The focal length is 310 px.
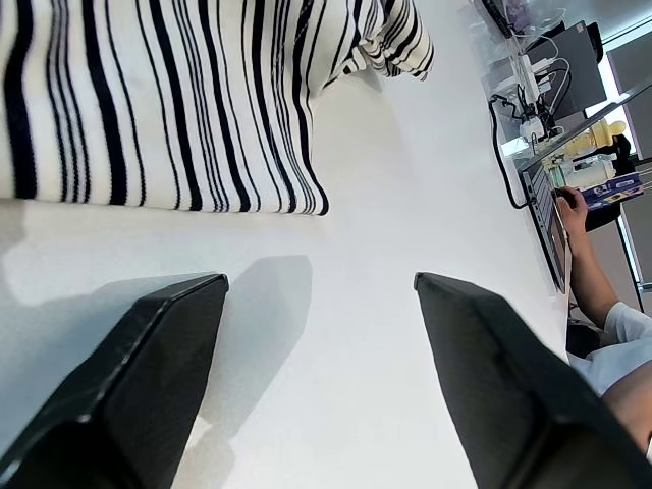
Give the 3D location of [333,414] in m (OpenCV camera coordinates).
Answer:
(0.004, 0.063, 0.128)

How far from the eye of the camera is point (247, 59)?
0.419ft

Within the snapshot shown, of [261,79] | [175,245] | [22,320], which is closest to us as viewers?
[22,320]

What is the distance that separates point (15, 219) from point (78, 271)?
1.7cm

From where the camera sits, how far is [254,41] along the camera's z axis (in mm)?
131

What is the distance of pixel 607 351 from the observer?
847mm

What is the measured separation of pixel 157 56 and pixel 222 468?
0.127 m

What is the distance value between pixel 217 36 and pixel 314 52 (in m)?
0.047

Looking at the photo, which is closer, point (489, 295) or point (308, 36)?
point (489, 295)

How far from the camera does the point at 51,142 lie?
2.91 inches

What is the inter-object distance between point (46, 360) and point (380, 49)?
0.715 feet

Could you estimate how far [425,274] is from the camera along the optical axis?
99 millimetres

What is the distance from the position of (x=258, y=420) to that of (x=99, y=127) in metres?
0.098

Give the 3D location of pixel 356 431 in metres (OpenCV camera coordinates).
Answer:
(0.014, 0.074, 0.135)

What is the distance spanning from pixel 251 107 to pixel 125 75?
0.048 metres

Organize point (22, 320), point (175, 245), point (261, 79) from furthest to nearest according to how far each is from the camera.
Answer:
point (261, 79), point (175, 245), point (22, 320)

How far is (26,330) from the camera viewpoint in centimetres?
6.9

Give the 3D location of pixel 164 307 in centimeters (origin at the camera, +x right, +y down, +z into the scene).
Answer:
(-3.5, 1.0, 6.7)

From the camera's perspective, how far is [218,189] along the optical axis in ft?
0.358

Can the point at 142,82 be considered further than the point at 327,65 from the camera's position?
No

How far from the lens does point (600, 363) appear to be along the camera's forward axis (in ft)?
2.717

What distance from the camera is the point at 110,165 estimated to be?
83mm

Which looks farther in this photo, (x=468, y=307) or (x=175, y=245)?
(x=175, y=245)
